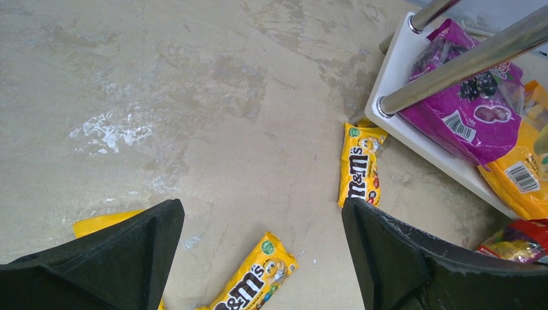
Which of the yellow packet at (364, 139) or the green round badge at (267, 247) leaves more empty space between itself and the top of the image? The green round badge
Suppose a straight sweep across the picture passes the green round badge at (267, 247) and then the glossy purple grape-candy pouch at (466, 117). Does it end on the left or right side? Right
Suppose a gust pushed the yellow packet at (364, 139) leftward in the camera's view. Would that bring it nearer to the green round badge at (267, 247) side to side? Yes
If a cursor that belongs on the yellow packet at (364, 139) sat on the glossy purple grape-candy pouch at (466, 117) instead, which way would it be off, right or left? Right
